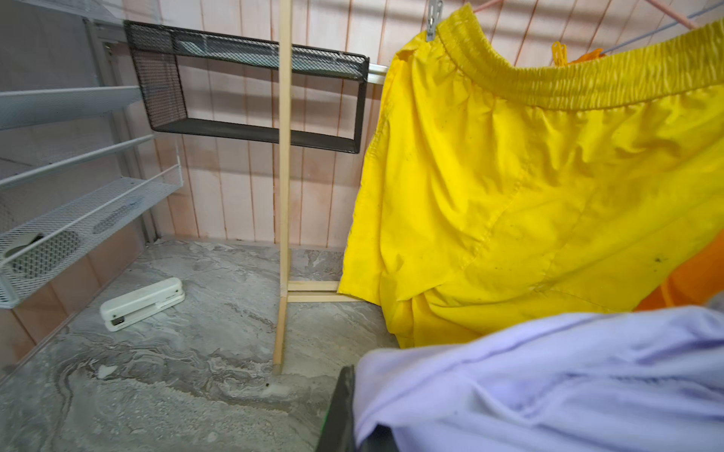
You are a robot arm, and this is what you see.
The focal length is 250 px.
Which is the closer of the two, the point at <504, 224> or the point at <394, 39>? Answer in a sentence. Pretty sure it's the point at <504, 224>.
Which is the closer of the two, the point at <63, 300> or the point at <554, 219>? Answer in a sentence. Pretty sure it's the point at <554, 219>.
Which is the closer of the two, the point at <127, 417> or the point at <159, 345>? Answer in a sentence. Pretty sure it's the point at <127, 417>.
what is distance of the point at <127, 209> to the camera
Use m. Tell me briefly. Depth: 0.400 m.
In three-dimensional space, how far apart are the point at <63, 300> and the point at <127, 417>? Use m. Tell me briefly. 0.262 m or so.
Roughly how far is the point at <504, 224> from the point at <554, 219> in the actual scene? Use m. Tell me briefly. Just about 0.054 m.
